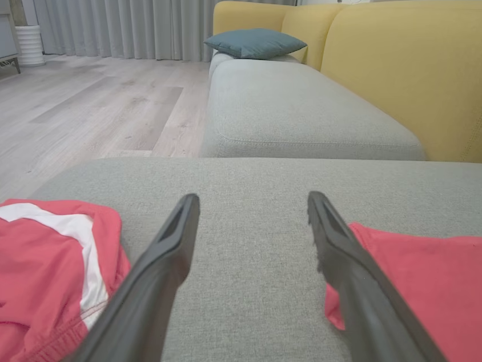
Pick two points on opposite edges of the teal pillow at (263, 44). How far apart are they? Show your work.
Physical span ≈ 64.0 cm
Edges: (205, 44), (305, 44)
Span in the image = 305 - 205 = 100 px
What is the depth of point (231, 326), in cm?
21.4
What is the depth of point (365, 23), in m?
1.114
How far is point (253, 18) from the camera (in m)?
2.575
